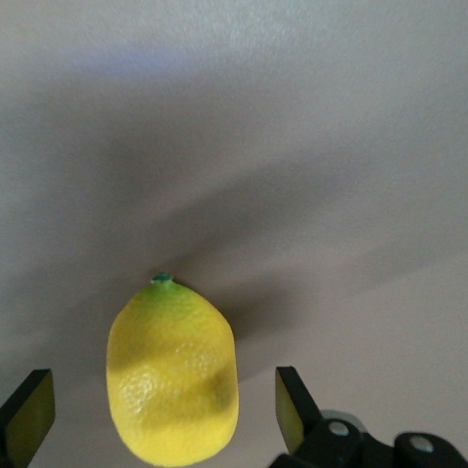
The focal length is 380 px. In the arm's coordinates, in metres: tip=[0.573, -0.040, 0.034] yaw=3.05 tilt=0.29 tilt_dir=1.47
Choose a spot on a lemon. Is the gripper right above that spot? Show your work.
Lemon: pixel (172, 377)
Where the gripper would land: (165, 372)
Gap right in the picture ≈ 0.004 m
Gap up in the picture ≈ 0.005 m
Picture right, in the arm's axes = (cos(yaw), sin(yaw)) = (cos(3.05), sin(3.05)) = (-0.996, 0.091)
Picture up, in the arm's axes = (-sin(yaw), cos(yaw)) = (-0.091, -0.996)
Move = gap right · picture right + gap up · picture up = 0.004 · (-0.996, 0.091) + 0.005 · (-0.091, -0.996) = (-0.004, -0.005) m
Goal = tip + move = (0.573, -0.040) + (-0.004, -0.005) = (0.569, -0.045) m
Distance to move = √((-0.004)² + (-0.005)²) = 0.006 m
Lined up (within 0.02 m)? 0.006 < 0.02, so yes
